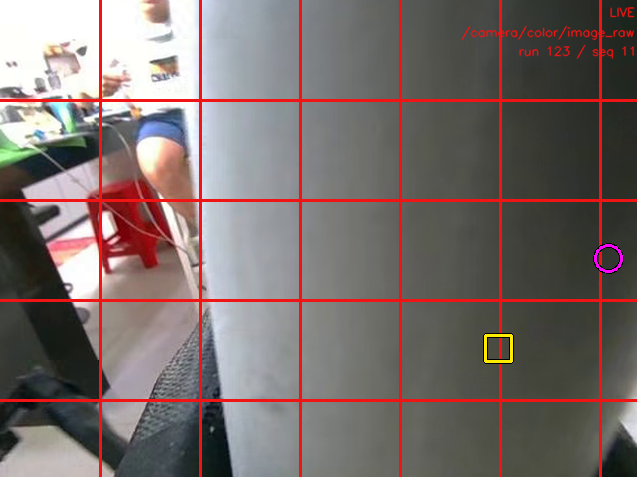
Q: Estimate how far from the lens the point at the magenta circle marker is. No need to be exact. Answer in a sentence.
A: The photo places the point at the magenta circle marker at a depth of 5 cm.
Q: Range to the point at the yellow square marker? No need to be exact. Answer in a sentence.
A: The depth at the point at the yellow square marker is 5 cm.
